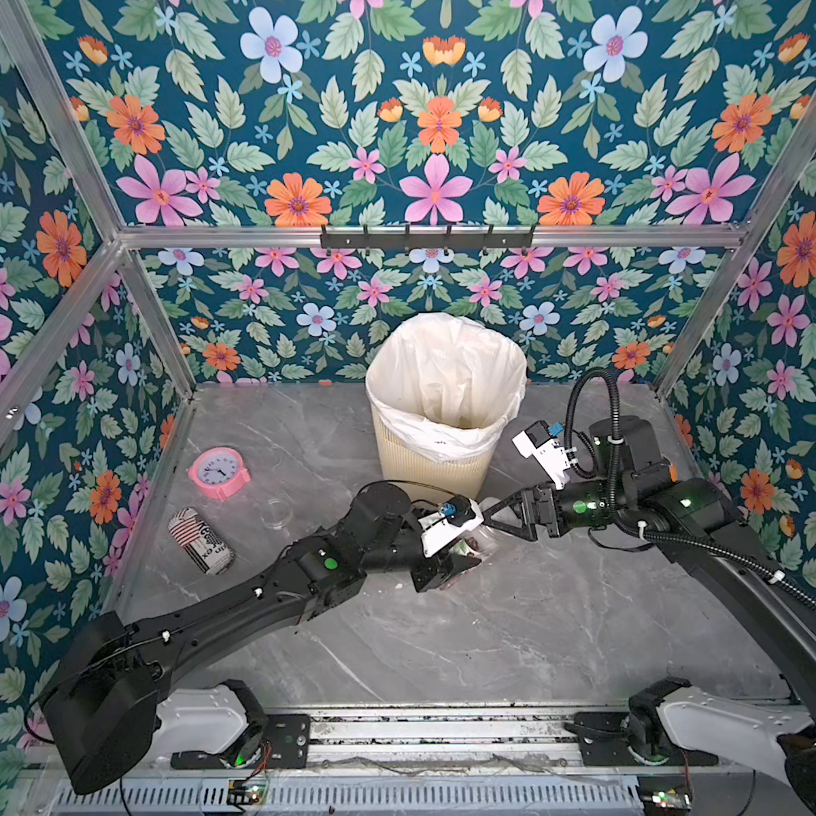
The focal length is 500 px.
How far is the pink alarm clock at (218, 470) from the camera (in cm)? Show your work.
Real span ~ 10.4 cm
Edges: (197, 486), (240, 455)
Span in pixels = sqrt((240 - 197)**2 + (486 - 455)**2) = 53 px
Distance from the camera = focal length * real span / span in pixels = 500 * 10.4 / 53 = 98.1 cm
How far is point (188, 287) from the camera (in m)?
1.048
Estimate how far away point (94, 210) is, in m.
0.890
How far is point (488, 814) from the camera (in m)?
0.696
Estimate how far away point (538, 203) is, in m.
0.921
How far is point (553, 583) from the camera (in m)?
0.913
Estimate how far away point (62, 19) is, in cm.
70.4
